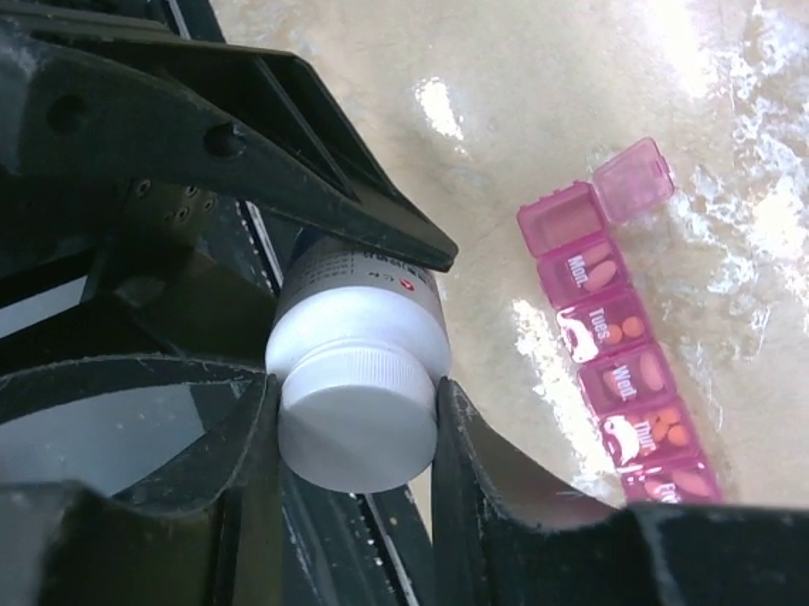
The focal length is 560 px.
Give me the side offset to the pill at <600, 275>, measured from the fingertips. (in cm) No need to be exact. right 11 cm
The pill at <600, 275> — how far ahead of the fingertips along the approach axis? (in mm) around 108 mm
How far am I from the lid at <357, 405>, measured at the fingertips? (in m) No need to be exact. around 0.02 m
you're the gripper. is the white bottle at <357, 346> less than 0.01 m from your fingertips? no
